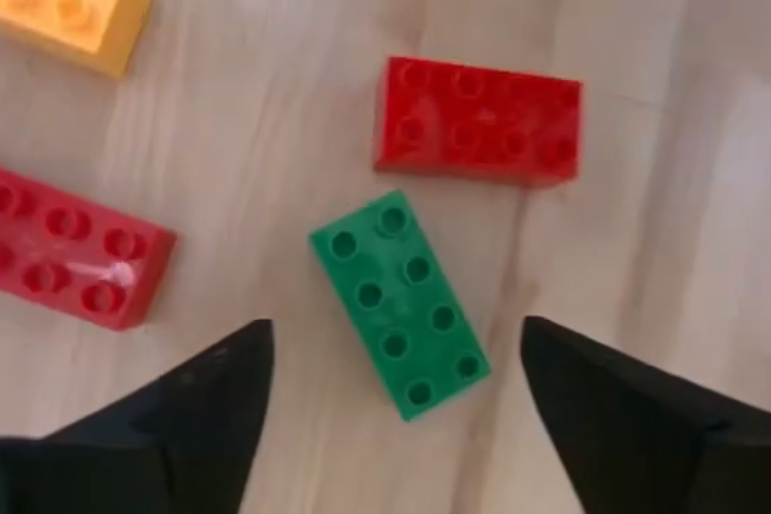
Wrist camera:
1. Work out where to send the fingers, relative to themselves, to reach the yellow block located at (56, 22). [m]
0.092 m left; 0.074 m up; 0.043 m forward
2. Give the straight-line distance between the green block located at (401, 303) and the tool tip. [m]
0.029 m
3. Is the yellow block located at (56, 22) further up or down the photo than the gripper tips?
up
